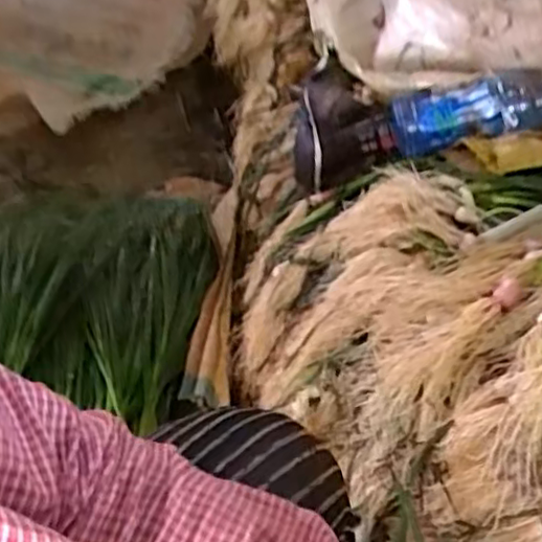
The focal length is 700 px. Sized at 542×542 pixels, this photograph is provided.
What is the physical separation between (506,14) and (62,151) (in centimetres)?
93.9

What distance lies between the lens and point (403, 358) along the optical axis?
0.600m

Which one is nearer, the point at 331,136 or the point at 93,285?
the point at 331,136

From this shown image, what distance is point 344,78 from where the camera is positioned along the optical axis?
88.4 centimetres

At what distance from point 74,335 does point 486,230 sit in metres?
0.572

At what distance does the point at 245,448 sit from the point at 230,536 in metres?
0.084

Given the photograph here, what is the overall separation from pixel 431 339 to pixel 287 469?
21.8cm

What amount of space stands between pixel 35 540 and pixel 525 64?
722 millimetres

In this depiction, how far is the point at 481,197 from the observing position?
0.698 meters

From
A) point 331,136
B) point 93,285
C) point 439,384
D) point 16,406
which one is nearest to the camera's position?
point 16,406

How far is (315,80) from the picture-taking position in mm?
859

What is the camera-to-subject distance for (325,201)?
2.791 ft

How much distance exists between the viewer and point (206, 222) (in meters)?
1.209

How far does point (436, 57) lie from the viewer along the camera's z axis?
853 millimetres

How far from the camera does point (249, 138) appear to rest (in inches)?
42.70

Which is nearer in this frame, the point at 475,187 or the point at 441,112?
the point at 475,187

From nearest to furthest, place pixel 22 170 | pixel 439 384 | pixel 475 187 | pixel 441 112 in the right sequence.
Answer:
pixel 439 384, pixel 475 187, pixel 441 112, pixel 22 170

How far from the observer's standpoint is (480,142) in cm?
78.6

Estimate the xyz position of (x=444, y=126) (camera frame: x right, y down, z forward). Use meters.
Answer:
(0.197, -0.165, 0.792)

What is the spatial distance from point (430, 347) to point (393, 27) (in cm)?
44.1

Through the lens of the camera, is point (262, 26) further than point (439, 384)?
Yes

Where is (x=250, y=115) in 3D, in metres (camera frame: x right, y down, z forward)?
(-0.031, -0.238, 1.073)

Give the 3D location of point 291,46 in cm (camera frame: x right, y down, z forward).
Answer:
(3.5, -38.7, 120.8)
